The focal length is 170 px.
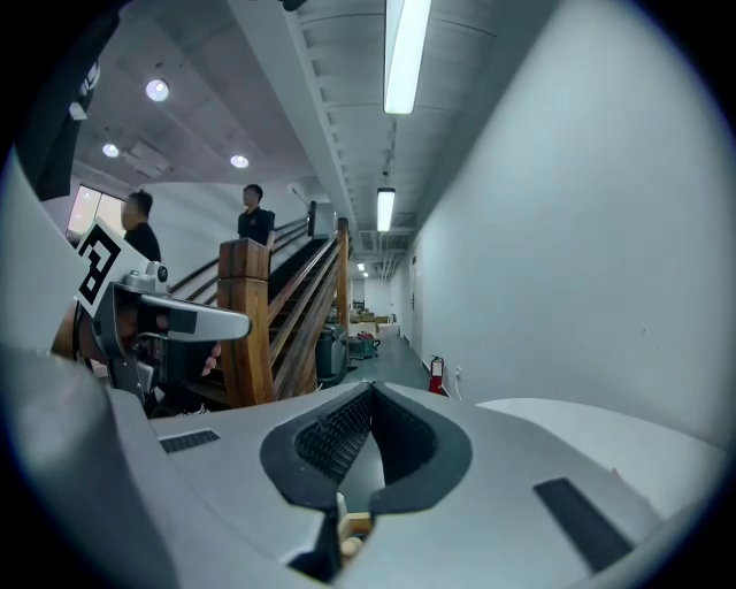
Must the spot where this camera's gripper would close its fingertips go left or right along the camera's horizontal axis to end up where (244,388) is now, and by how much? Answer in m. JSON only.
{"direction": "left", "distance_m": 0.528}

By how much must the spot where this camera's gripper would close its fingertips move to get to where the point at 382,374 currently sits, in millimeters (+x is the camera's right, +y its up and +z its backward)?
(150, -1081, -2336)

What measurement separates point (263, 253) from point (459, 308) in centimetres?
150.1

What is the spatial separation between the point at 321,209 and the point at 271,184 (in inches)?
94.88

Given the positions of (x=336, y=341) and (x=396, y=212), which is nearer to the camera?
(x=336, y=341)

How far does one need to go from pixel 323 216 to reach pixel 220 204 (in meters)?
3.760

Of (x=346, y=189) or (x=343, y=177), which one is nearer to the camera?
(x=343, y=177)

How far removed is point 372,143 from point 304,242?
373.3 centimetres

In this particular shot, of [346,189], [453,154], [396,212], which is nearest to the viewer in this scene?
[453,154]

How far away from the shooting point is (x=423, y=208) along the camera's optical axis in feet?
8.451

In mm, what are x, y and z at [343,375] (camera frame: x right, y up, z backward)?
(-405, -1081, -2275)

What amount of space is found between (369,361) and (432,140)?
3.266 meters

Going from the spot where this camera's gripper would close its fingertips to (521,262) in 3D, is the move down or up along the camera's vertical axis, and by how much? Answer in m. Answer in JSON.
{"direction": "up", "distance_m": 0.226}

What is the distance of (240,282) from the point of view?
58.4 centimetres

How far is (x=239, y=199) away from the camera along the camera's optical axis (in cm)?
211.7

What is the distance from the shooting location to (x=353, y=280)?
5088mm

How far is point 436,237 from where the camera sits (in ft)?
6.719

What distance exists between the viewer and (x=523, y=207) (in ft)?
2.100

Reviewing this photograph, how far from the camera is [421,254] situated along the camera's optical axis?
111.24 inches

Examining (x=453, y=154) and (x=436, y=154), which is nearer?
(x=453, y=154)

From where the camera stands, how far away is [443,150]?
4.921 ft

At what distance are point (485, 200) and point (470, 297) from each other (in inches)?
28.11

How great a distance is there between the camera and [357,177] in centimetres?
206.0

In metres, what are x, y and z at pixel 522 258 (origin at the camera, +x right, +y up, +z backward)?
(0.745, 0.195, -0.700)

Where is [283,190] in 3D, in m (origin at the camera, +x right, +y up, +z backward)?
(-2.025, 2.432, -3.352)

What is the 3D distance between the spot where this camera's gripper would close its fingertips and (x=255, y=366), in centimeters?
74.3

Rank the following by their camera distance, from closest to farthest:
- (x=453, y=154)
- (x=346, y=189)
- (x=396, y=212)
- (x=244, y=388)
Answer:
1. (x=244, y=388)
2. (x=453, y=154)
3. (x=346, y=189)
4. (x=396, y=212)
